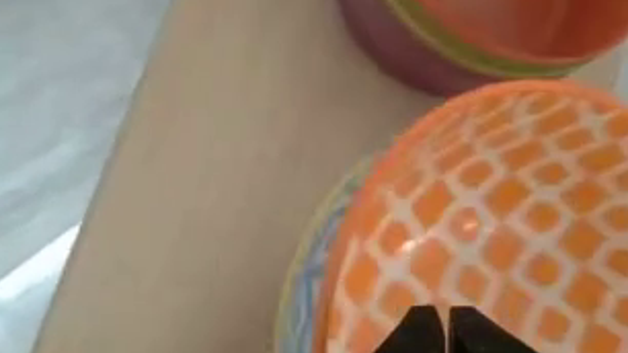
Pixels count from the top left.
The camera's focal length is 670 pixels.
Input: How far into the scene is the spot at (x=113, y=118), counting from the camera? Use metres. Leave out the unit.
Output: 0.374
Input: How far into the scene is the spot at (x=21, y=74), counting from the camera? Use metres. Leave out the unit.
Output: 0.364
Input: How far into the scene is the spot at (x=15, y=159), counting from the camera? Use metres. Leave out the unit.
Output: 0.353
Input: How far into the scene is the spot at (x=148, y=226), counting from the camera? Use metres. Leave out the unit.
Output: 0.239
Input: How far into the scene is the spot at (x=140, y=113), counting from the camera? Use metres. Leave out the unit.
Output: 0.246
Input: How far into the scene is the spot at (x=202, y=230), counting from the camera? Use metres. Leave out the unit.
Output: 0.244
